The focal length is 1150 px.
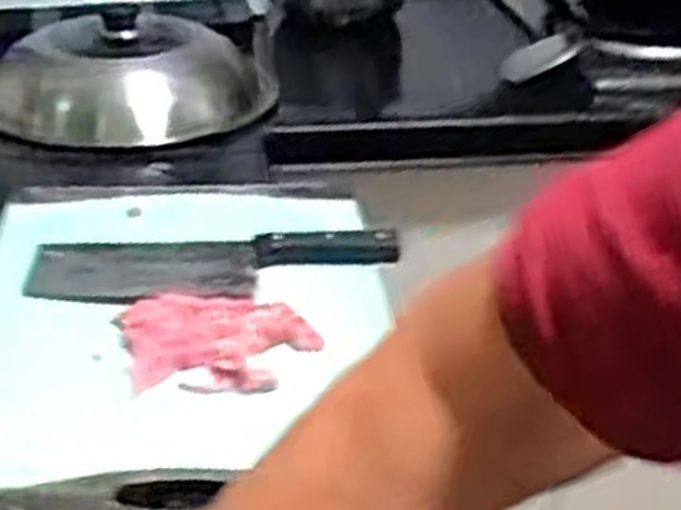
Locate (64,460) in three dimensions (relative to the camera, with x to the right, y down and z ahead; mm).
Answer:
(-170, 127, 693)

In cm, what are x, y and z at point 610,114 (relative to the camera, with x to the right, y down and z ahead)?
(27.6, -14.4, 122.2)

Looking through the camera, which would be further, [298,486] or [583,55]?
[583,55]

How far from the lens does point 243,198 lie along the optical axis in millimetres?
963

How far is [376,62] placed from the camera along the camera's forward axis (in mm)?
1397

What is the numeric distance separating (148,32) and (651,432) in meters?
0.936

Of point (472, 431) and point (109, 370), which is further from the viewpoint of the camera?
point (109, 370)

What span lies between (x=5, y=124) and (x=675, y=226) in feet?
2.919

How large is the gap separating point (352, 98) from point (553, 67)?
0.253 meters

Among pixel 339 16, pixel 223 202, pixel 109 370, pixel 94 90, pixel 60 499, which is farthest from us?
pixel 339 16

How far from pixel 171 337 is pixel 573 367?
0.480 metres

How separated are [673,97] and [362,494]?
972 mm

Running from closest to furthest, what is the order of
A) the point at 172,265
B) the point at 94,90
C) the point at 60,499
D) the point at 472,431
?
the point at 472,431, the point at 60,499, the point at 172,265, the point at 94,90

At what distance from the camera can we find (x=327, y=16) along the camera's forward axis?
140.9 centimetres

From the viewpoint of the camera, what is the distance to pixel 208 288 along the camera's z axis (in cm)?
81.9

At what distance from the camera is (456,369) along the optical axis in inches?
14.58

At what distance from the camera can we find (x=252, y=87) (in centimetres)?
135.7

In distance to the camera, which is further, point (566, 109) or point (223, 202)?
point (566, 109)

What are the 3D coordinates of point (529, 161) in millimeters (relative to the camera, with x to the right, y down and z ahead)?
(192, -96, 1204)

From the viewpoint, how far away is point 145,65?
43.84 inches

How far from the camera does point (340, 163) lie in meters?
1.154

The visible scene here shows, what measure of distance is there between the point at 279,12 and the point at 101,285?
25.65 inches

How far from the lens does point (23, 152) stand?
1034 mm
